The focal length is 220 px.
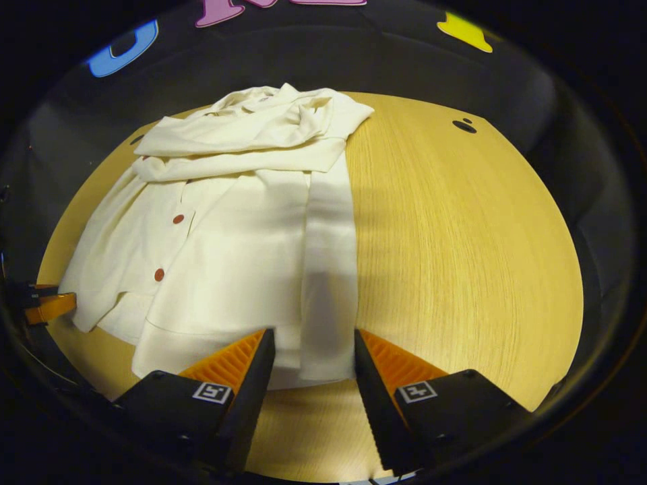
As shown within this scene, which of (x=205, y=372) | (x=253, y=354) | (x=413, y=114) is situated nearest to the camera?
(x=205, y=372)

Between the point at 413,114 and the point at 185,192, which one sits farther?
the point at 413,114

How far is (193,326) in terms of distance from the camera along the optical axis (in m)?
0.133

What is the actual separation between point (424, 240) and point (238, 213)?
0.176 meters

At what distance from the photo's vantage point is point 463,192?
22.1 centimetres

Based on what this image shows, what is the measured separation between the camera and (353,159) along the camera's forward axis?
250mm

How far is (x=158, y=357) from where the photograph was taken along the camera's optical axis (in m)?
0.110

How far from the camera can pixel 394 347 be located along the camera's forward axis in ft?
0.364

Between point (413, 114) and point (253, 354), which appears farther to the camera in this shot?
point (413, 114)

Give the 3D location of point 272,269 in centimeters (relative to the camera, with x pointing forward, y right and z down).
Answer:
(16.4, -4.0, 2.4)

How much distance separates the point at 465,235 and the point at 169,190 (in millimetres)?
348

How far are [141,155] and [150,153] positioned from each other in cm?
2.6

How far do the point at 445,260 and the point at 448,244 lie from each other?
0.021 metres

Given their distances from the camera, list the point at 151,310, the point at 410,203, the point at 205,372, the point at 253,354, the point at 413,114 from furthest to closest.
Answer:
the point at 413,114 > the point at 410,203 > the point at 151,310 > the point at 253,354 > the point at 205,372

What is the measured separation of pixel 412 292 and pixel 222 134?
334mm

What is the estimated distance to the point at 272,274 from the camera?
0.162 m

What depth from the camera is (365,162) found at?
0.246m

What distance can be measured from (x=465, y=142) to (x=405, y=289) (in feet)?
1.124

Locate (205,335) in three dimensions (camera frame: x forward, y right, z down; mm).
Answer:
(131, -87, 80)

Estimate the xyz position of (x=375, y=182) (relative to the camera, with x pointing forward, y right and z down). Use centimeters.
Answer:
(22.6, 5.8, -7.5)

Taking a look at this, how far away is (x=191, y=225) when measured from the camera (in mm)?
188

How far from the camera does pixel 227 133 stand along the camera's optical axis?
0.856 ft
